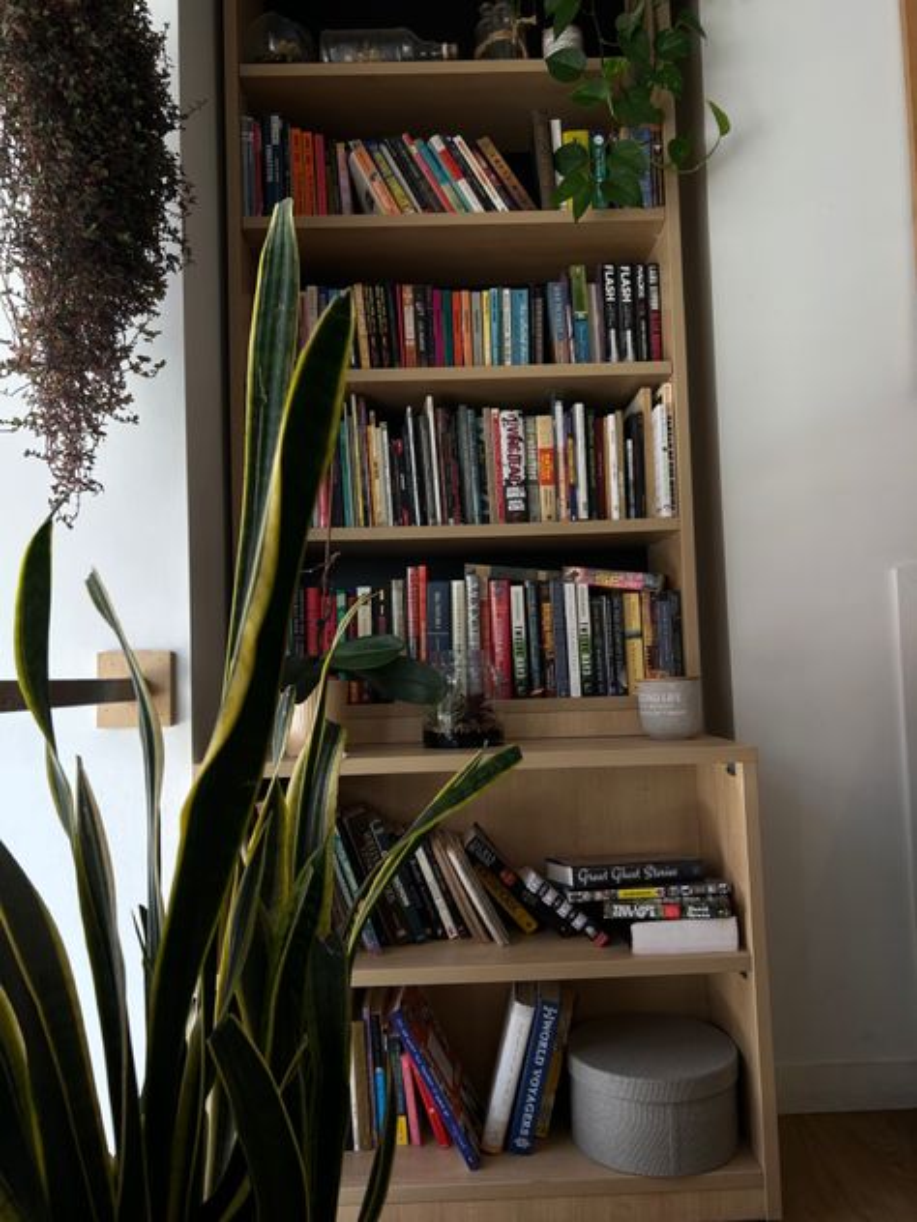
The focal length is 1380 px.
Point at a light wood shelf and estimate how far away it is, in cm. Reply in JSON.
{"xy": [540, 1180], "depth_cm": 214.3}
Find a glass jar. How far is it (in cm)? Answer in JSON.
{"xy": [380, 47], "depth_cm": 259.3}
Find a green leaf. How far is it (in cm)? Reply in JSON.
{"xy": [238, 714], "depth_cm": 120.3}
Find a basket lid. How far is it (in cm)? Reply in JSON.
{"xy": [652, 1056], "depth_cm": 223.6}
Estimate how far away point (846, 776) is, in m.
2.484
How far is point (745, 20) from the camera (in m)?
2.583
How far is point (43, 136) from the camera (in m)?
1.848
